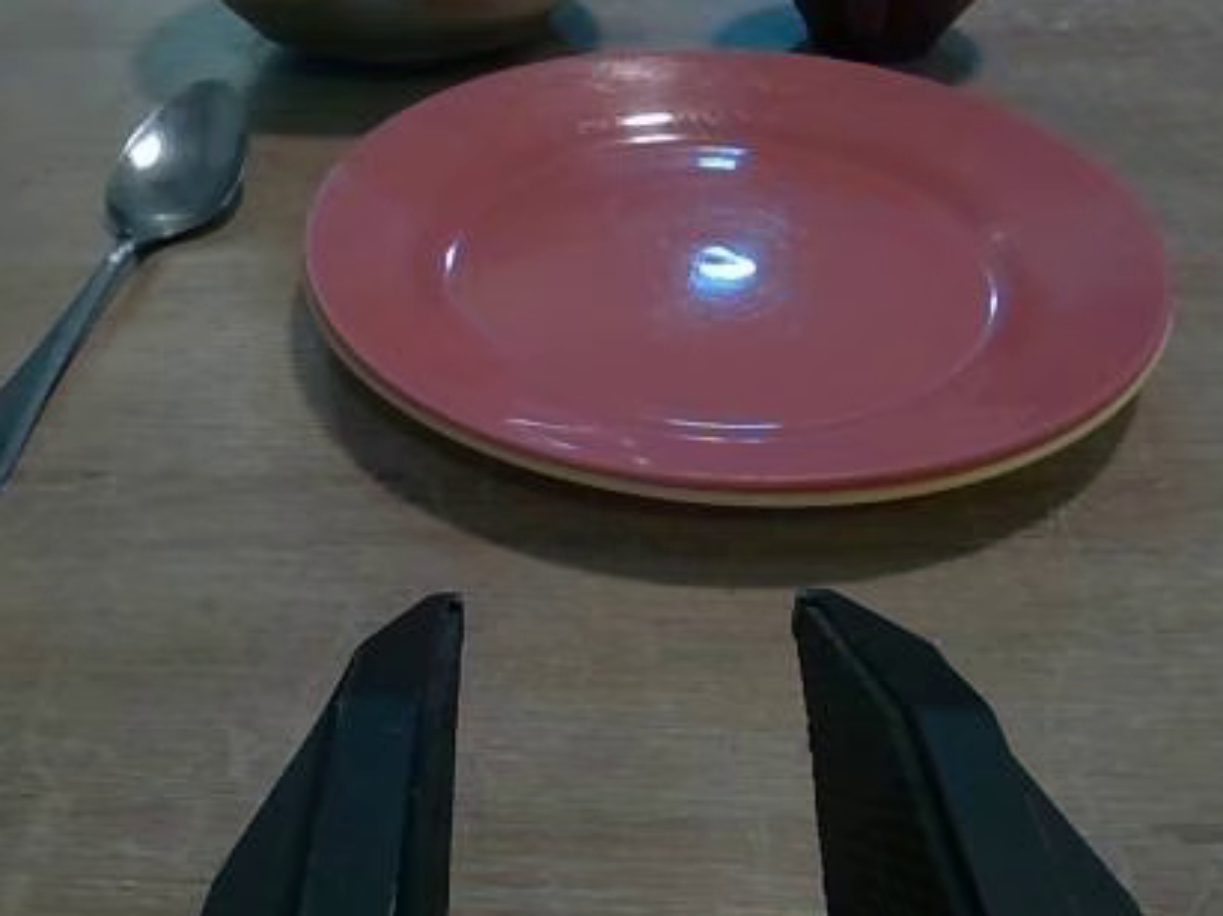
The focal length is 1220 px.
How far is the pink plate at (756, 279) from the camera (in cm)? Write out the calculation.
True size ≈ 19.7 cm
Opposite edges: (307, 279), (1164, 279)
Size in pixels = 1164 - 307 = 857 px
Depth = focal length * true size / size in pixels = 1220 * 19.7 / 857 = 28.0 cm
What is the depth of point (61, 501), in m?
0.26
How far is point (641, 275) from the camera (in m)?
0.31
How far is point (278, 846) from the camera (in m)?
0.07
